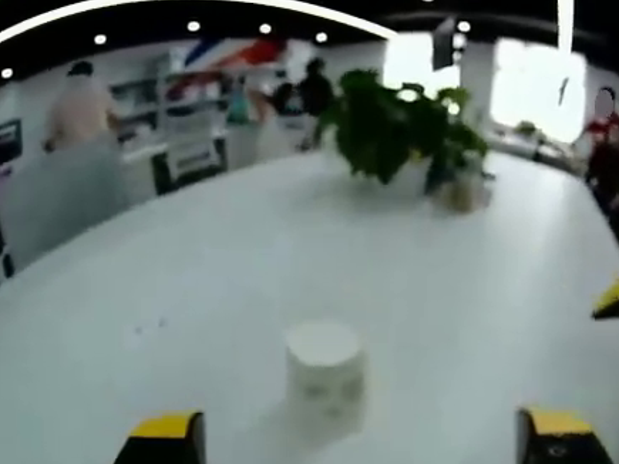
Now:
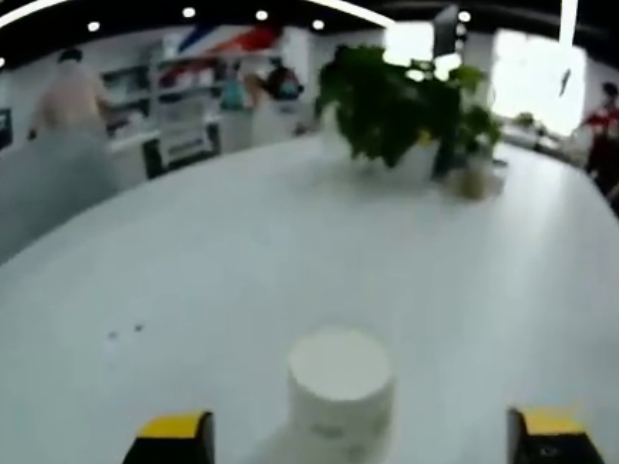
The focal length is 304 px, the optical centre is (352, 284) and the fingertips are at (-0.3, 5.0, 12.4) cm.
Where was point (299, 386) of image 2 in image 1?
[293, 358]
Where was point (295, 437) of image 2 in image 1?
[291, 414]
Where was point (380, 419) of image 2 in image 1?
[358, 389]
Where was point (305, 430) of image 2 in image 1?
[301, 403]
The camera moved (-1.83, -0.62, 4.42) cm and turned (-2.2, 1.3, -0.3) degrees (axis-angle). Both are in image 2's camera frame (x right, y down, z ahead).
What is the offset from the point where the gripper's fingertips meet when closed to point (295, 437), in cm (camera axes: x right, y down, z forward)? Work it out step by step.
In image 1: (291, 414)
Lens distortion: too large to triangulate
Depth by eye ≈ 18.6 cm
Right of the camera ≈ -3.9 cm
Down from the camera ≈ 10.4 cm
Offset = (right, down, depth) - fingertips = (-3.9, 10.4, 18.6) - (-0.3, 5.0, 12.4) = (-3.6, 5.4, 6.2) cm
Between the fingers? no
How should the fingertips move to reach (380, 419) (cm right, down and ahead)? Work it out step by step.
In image 1: (358, 389)
Lens distortion: too large to triangulate
Depth by eye ≈ 14.3 cm
Right of the camera ≈ 1.4 cm
Down from the camera ≈ 6.8 cm
Offset = (right, down, depth) - fingertips = (1.4, 6.8, 14.3) - (-0.3, 5.0, 12.4) = (1.7, 1.8, 1.9) cm
Between the fingers? no
